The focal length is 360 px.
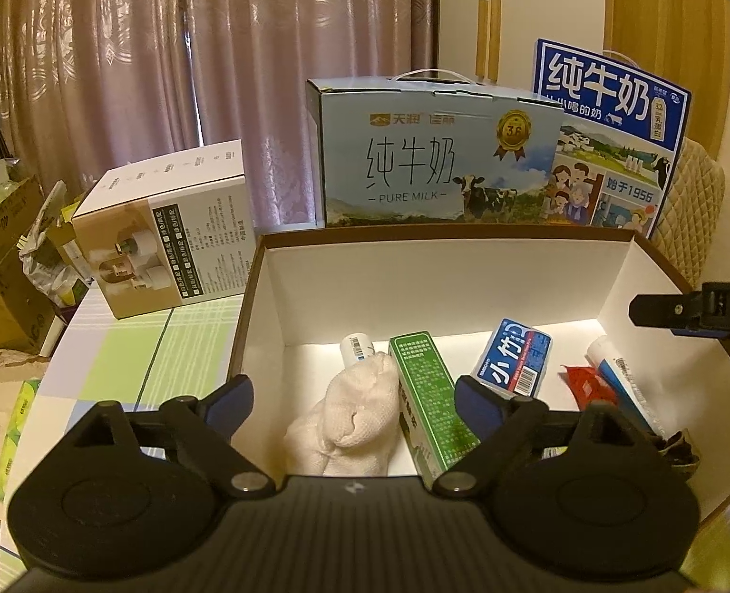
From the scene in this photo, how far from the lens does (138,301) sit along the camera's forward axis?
1.057 feet

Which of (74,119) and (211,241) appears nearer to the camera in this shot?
(211,241)

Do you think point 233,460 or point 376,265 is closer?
point 233,460

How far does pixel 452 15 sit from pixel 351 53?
36.5 centimetres

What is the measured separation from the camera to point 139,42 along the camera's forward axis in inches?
31.26

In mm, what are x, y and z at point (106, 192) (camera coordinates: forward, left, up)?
(279, 261, 105)

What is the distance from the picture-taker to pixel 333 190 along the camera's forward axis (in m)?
0.324

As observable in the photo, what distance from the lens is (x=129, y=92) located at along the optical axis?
90.2 cm

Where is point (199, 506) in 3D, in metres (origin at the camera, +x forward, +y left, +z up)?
(0.049, 0.029, -0.037)

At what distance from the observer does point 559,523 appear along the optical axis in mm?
44

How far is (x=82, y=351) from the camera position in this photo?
28.9 centimetres

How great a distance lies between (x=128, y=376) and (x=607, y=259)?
1.533 feet

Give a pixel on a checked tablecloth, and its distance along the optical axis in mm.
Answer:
[141, 353], 296 mm

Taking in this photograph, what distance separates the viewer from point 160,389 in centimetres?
26.8

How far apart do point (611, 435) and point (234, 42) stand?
4.309 ft

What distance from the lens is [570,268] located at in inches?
11.21

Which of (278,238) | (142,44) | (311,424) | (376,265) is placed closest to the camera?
(311,424)

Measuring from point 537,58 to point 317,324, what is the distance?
1.348ft
